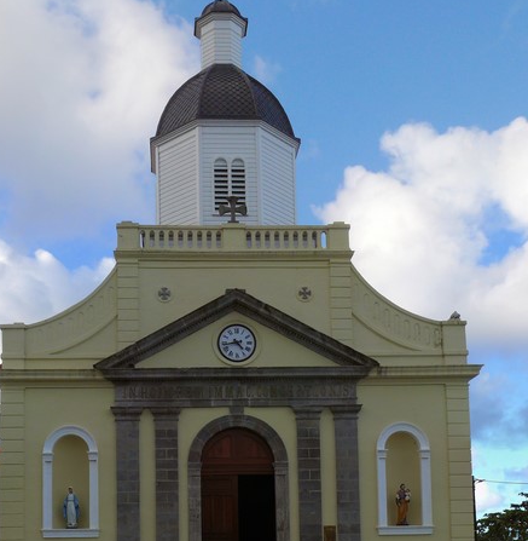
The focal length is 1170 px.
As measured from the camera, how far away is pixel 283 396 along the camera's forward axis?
88.7 ft

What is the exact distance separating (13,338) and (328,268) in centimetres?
766

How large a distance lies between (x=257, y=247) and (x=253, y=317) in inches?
76.6

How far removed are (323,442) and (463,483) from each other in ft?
11.3

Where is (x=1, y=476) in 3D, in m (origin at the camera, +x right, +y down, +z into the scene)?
(-5.97, 4.67, 26.31)

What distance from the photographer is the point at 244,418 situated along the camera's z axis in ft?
88.3

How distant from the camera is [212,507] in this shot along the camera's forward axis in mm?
26975

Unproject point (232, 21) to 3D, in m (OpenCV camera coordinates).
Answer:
(-0.92, -7.28, 34.39)

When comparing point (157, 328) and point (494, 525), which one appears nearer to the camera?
point (157, 328)

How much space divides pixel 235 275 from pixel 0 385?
608 centimetres

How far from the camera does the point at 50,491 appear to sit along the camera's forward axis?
86.6 ft

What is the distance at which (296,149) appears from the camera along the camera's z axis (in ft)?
109

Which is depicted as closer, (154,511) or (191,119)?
(154,511)

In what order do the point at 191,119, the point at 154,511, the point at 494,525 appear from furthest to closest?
the point at 494,525 → the point at 191,119 → the point at 154,511

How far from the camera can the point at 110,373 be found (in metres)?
26.7

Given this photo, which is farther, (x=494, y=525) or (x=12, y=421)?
(x=494, y=525)

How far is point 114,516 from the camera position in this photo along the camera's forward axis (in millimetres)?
26278

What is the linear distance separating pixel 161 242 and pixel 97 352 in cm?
311

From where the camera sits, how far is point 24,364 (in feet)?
88.4

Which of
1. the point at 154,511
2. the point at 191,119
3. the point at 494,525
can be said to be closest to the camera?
the point at 154,511

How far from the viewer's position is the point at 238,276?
27955mm

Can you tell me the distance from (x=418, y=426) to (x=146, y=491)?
654 centimetres

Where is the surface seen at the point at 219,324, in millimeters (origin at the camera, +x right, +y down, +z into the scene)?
(-1042, 1268, 27206)
